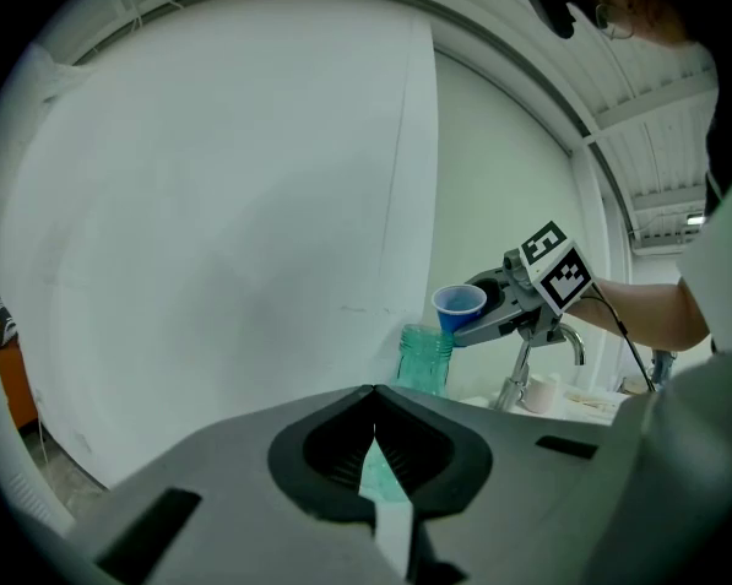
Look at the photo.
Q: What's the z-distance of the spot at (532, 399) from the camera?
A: 35.2 cm
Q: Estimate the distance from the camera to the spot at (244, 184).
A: 26.0 cm
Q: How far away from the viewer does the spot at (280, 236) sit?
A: 27.6 cm
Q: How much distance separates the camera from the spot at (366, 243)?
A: 30.3 cm
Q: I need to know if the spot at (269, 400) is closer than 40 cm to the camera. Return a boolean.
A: true
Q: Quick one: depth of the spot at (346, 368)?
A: 30.6 cm
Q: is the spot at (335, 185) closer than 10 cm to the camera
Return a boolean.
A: false
